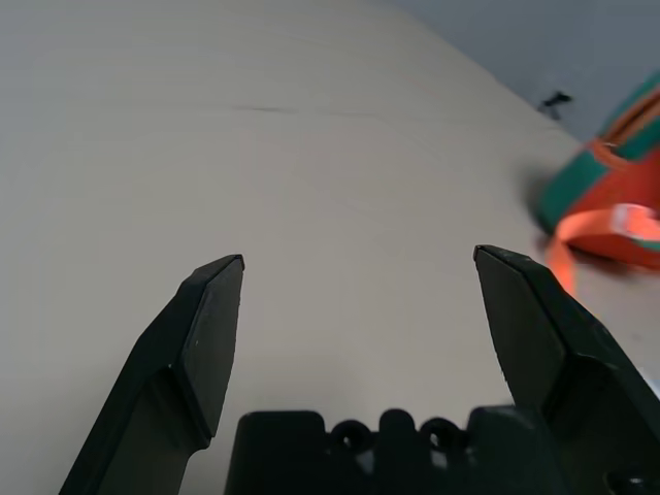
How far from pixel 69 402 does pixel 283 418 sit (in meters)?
0.172

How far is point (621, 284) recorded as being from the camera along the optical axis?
1.514 feet

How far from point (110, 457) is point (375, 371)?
0.213 metres

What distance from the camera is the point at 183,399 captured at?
0.260ft

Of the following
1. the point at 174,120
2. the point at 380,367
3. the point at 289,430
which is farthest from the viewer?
the point at 174,120

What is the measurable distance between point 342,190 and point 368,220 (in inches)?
1.61

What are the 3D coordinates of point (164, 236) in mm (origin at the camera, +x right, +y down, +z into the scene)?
(-113, -9, 272)

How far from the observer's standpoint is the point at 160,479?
0.075 meters

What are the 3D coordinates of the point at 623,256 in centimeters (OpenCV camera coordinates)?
(29.8, 0.6, 41.3)

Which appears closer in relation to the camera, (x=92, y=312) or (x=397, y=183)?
(x=92, y=312)

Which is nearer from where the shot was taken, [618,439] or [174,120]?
[618,439]

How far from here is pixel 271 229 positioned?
12.33 inches

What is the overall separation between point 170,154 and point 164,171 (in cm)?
2.5

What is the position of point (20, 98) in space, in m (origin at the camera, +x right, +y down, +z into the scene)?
(-0.243, -0.118, 0.311)

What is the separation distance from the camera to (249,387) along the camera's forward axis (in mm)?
223

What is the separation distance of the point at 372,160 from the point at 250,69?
192 mm

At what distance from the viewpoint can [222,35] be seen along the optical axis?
526 millimetres

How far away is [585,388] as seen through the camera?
0.244 feet

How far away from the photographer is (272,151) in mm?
387

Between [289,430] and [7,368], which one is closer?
[289,430]

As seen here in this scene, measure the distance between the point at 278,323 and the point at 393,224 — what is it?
16.5cm

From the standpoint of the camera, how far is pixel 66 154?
0.290m

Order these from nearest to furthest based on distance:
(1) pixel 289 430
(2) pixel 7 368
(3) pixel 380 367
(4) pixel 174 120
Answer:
(1) pixel 289 430
(2) pixel 7 368
(3) pixel 380 367
(4) pixel 174 120
